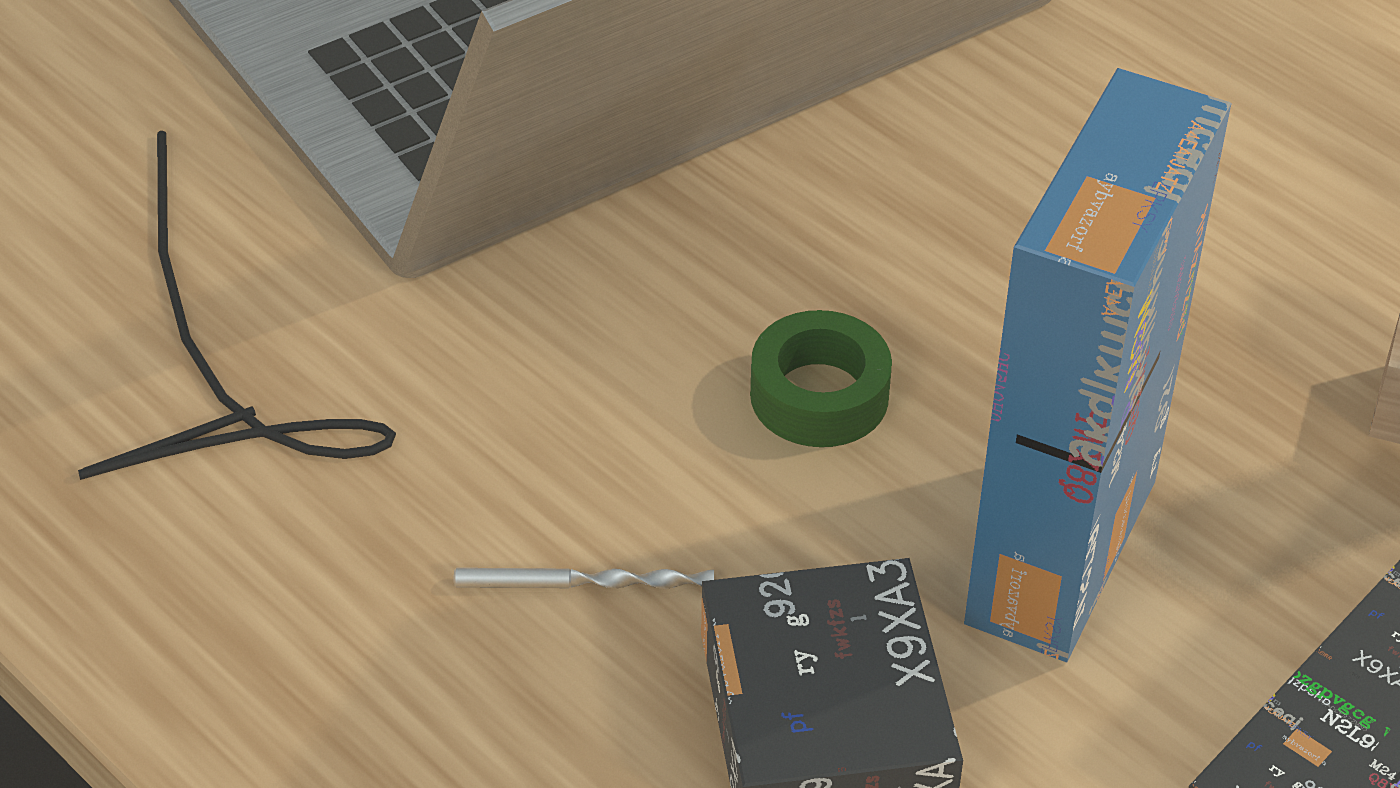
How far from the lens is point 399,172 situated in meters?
1.08

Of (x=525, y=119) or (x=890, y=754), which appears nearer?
(x=890, y=754)

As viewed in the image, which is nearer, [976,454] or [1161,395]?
[1161,395]

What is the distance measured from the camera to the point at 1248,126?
1.12 m

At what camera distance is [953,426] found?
1.01 m

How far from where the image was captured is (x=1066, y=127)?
1.12m

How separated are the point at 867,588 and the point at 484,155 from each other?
20.6cm

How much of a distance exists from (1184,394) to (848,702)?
0.21m

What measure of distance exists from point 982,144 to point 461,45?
0.713 feet

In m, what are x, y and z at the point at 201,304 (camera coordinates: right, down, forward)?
(-0.189, -0.034, 1.046)

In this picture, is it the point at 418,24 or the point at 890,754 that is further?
the point at 418,24

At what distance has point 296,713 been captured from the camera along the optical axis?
3.006ft

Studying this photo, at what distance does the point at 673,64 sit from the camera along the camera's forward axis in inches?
38.98

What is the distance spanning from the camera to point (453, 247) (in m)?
1.05

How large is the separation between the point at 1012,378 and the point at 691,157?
28.4 cm

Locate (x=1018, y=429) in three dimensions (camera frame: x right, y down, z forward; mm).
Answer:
(100, 11, 865)

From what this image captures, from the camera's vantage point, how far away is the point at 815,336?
1.02 meters

